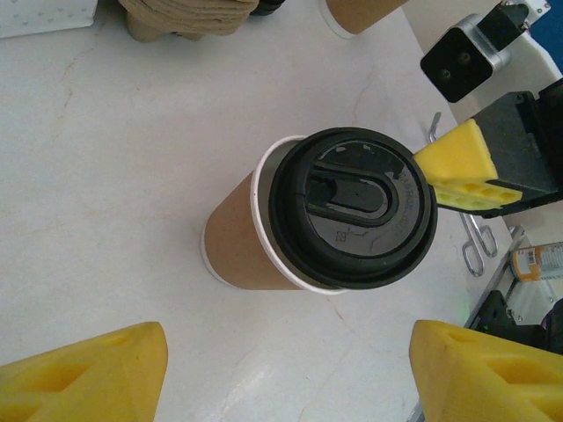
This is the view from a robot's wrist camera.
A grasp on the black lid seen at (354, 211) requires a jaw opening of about 87 mm.
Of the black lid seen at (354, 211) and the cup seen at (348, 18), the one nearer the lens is the black lid.
